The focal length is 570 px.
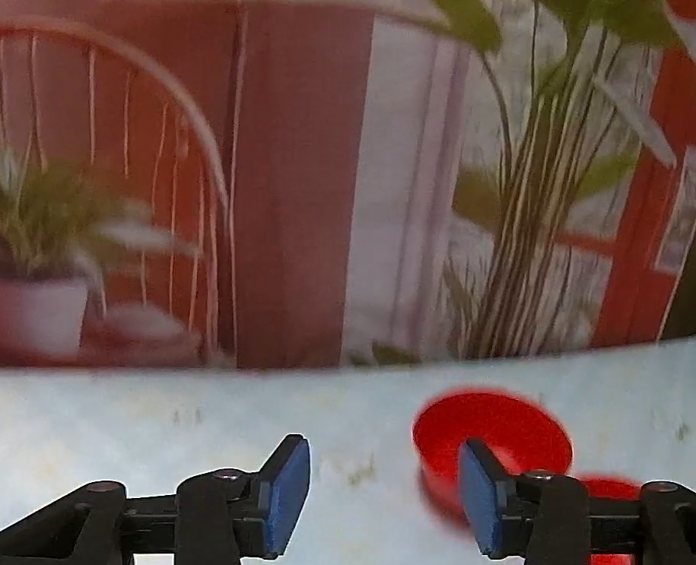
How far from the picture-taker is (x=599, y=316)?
1.992 feet

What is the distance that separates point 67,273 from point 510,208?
17.42 inches

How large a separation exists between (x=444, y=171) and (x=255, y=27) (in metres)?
0.21

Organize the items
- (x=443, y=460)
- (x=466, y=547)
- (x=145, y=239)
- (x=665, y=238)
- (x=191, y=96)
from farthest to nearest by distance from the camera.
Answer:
(x=665, y=238) > (x=145, y=239) > (x=191, y=96) > (x=443, y=460) > (x=466, y=547)

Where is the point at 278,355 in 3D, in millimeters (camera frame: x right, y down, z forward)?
(-75, 78, 607)

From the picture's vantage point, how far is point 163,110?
0.46m

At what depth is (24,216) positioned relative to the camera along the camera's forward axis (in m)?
0.49

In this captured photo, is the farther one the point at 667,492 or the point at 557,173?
the point at 557,173

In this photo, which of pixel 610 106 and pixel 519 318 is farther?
pixel 519 318

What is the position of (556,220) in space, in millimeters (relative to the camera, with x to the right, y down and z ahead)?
(209, -64, 548)

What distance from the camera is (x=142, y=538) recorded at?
3.49 inches

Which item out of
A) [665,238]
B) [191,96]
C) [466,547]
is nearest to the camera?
[466,547]

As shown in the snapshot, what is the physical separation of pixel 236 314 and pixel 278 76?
9.59 inches

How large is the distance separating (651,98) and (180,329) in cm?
53.5

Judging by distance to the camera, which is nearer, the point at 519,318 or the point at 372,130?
the point at 372,130

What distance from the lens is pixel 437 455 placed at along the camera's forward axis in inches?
16.24

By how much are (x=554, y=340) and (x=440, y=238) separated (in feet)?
0.63

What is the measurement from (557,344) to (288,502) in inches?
22.49

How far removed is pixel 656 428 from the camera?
47.1 centimetres

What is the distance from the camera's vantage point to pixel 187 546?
7.6 centimetres

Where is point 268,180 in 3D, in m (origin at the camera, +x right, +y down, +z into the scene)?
(-0.071, -0.092, 0.505)

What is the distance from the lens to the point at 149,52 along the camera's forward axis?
1.414 ft

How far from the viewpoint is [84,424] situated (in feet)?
1.44
